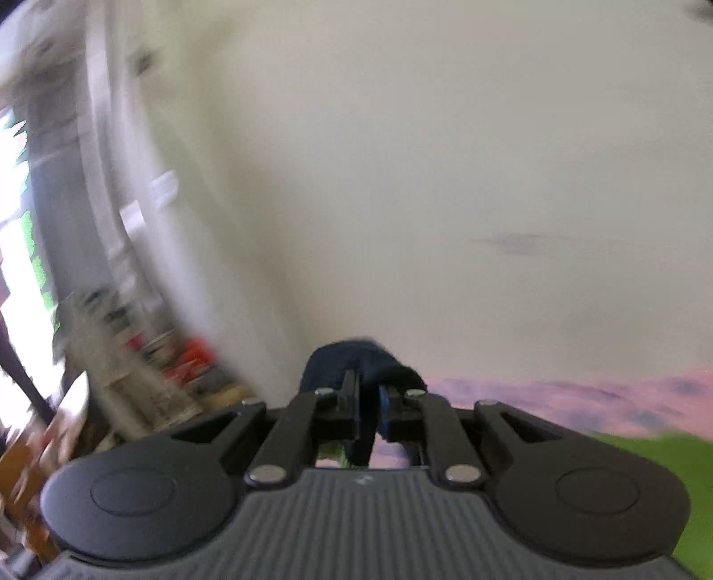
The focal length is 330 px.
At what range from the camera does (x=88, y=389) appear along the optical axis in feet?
1.981

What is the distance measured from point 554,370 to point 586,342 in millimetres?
60

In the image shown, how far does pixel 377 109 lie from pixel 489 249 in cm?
24.7

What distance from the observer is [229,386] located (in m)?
0.695

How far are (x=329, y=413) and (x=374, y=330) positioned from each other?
537 millimetres

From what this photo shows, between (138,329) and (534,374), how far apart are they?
1182 mm

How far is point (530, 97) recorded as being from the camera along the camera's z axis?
0.284 meters

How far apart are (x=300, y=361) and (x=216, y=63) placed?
75.6 centimetres

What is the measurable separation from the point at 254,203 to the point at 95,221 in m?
1.194

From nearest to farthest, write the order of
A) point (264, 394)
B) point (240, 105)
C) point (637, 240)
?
point (637, 240) < point (240, 105) < point (264, 394)

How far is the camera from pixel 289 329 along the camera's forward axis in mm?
792

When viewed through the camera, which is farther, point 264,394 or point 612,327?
point 264,394

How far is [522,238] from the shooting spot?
1.219 ft

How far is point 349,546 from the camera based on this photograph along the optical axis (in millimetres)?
38

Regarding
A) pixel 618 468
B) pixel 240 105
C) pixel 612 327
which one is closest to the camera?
pixel 618 468

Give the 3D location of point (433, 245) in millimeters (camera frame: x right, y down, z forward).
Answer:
(94, -73, 462)

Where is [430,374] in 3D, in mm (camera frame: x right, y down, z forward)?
(105, 130, 536)

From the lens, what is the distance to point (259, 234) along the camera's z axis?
28.72 inches

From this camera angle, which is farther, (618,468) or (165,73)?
(165,73)

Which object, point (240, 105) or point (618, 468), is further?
point (240, 105)

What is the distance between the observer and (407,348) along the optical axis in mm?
592

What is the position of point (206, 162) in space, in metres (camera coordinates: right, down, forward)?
(-0.384, -0.321, 0.678)

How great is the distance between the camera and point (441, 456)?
0.062 meters
